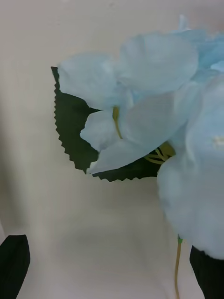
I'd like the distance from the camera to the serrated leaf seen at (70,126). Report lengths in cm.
around 14.8 centimetres
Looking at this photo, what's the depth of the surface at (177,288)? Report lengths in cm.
around 20.2 centimetres
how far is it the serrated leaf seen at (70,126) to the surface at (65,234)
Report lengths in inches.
around 4.0 inches
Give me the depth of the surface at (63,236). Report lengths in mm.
around 170 millimetres
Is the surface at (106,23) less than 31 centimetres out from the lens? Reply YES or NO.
YES
